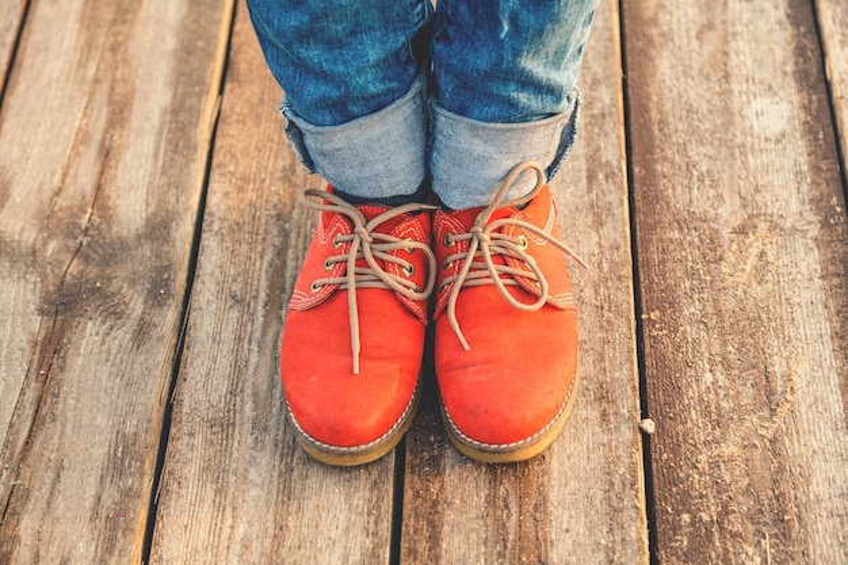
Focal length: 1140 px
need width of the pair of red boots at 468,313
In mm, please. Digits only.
207

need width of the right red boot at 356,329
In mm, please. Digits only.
95

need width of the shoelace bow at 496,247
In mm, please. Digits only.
100

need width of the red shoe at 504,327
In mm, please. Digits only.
96

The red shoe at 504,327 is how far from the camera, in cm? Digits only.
78.6

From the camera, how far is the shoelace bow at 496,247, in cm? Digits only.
79.1

